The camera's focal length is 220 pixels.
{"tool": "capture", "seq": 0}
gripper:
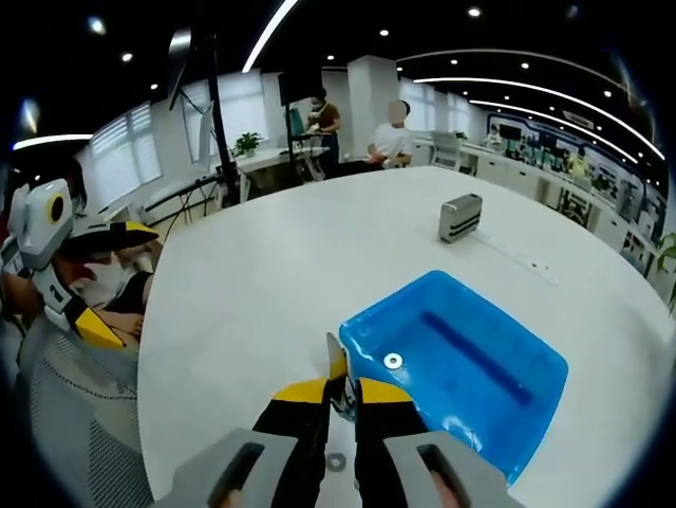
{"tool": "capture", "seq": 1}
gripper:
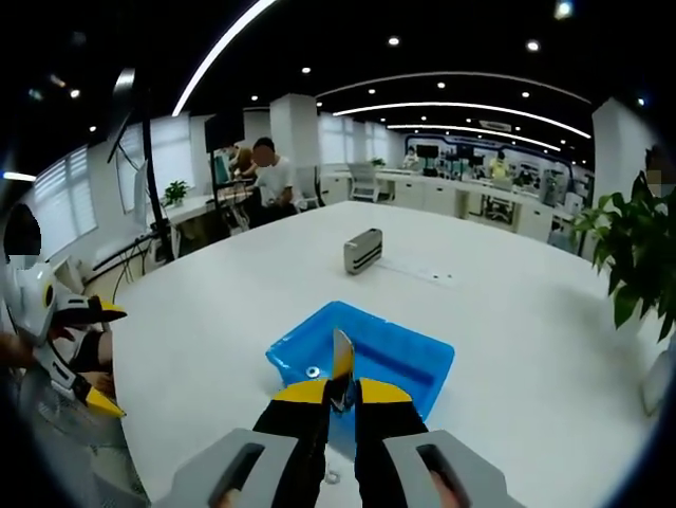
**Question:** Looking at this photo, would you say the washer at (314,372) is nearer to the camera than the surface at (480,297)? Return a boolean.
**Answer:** true

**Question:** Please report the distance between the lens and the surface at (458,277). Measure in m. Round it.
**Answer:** 0.43 meters

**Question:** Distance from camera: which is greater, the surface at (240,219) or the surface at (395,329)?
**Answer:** the surface at (240,219)

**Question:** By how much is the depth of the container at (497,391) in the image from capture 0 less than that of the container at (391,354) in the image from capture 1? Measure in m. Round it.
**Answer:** 0.11 meters

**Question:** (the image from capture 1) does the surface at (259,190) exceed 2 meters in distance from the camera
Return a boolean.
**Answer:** true

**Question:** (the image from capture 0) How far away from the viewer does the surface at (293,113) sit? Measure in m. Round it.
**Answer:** 1.41 meters

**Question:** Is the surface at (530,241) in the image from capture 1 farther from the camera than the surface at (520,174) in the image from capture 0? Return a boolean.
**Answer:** false

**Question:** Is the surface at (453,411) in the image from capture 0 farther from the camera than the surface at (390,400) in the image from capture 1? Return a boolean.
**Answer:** true

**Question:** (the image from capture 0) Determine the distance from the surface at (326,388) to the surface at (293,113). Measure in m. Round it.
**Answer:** 1.88 meters

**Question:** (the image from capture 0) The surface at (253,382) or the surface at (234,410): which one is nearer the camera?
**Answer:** the surface at (234,410)

